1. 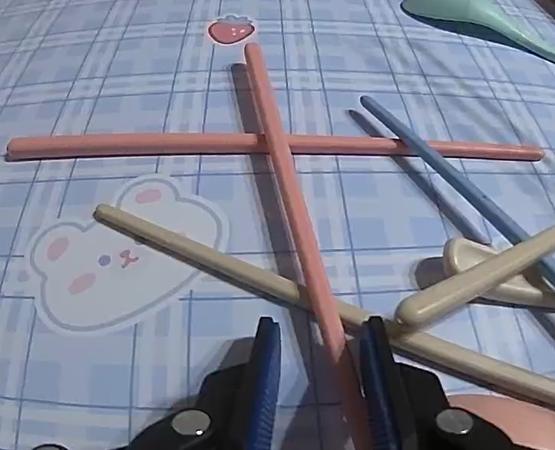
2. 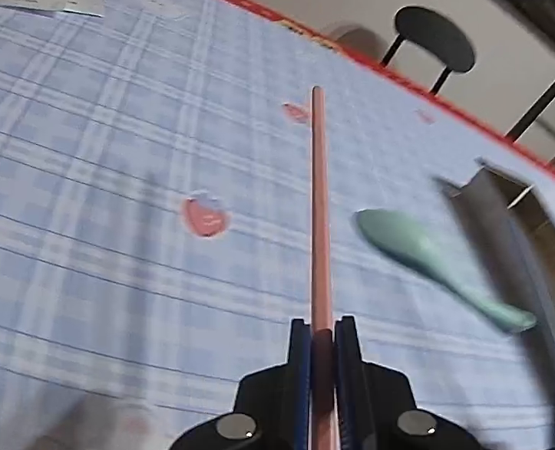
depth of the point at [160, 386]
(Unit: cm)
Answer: Around 16.7 cm.
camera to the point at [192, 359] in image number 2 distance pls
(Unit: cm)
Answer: It's about 18.2 cm away.
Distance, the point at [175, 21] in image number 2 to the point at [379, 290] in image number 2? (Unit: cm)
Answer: It comes to 28.3 cm.
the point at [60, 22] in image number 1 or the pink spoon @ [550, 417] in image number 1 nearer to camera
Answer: It's the pink spoon @ [550, 417] in image number 1.
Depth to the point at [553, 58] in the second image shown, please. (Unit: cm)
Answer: Around 135.5 cm.
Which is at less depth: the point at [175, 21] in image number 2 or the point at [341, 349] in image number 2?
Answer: The point at [341, 349] in image number 2 is closer to the camera.
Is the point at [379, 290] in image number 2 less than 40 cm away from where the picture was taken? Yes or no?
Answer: Yes.
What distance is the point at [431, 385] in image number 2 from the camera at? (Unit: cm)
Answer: 23.6 cm, roughly.
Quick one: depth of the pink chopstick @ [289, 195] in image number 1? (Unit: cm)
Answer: It's 15.5 cm away.
